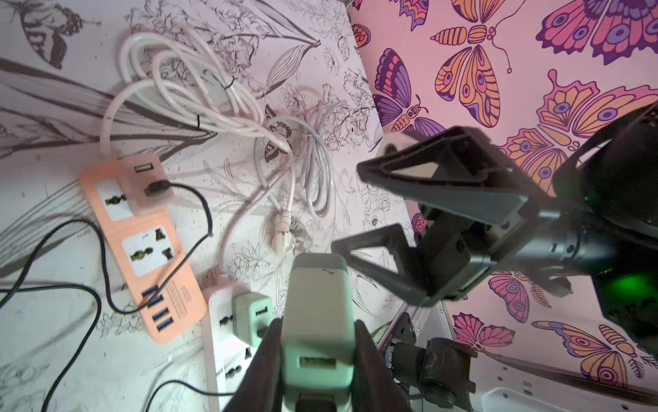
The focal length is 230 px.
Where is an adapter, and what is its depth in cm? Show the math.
Pixel: (318, 344)
Edge pixels: (281, 331), (354, 332)
Span in pixels = sqrt((354 - 281)^2 + (332 - 331)^2) = 73 px
True span: about 2.4 cm
Distance = focal length * true span / span in pixels = 230 * 2.4 / 73 = 7.6 cm
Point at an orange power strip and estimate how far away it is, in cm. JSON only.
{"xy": [145, 245], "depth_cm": 21.0}
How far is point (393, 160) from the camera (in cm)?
13.8
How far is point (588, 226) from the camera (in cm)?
15.6
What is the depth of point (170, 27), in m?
0.288
